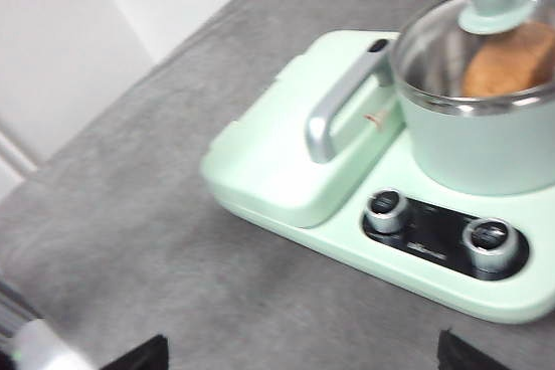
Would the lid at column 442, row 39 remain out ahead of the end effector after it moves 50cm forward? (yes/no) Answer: no
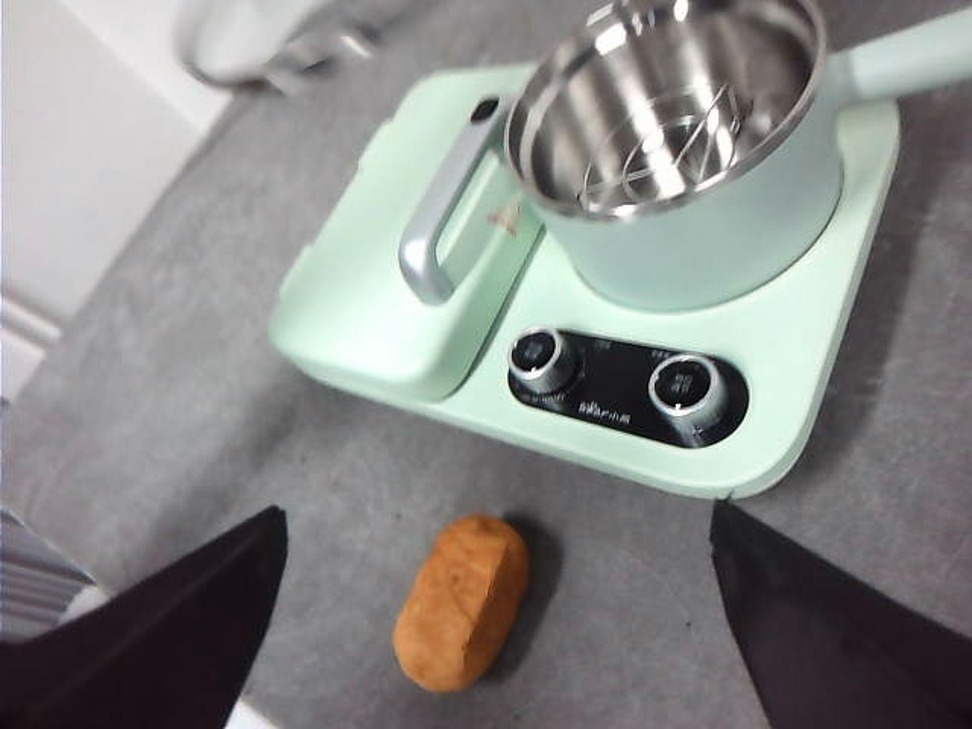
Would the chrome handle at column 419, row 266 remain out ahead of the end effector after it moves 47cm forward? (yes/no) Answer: no
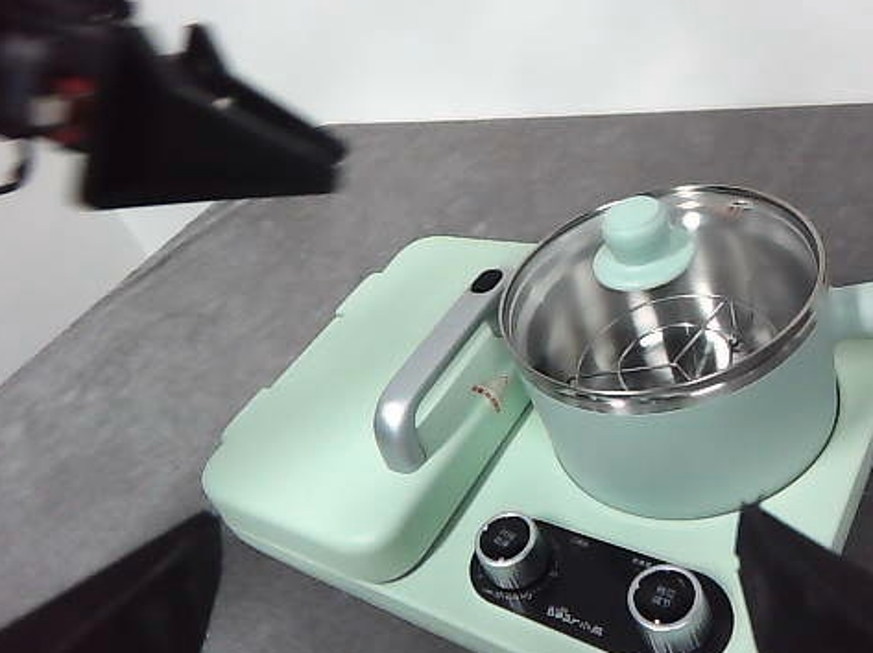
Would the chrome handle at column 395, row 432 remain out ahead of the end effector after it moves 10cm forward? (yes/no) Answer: yes
